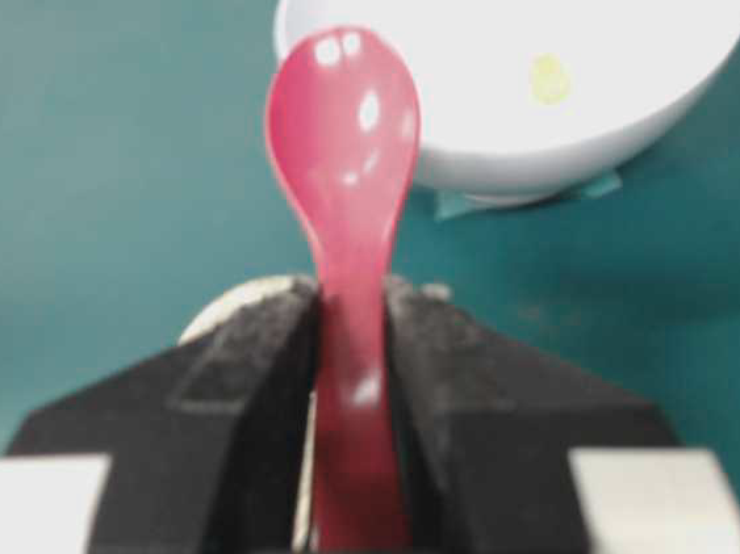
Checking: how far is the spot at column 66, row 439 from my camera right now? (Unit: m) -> 0.084 metres
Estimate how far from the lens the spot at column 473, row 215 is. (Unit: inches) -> 12.4 inches
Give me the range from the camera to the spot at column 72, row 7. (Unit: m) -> 0.457 metres
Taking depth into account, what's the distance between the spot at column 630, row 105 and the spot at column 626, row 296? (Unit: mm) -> 77 millimetres
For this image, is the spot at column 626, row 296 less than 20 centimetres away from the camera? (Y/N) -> N
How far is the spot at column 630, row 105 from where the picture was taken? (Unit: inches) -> 12.4 inches
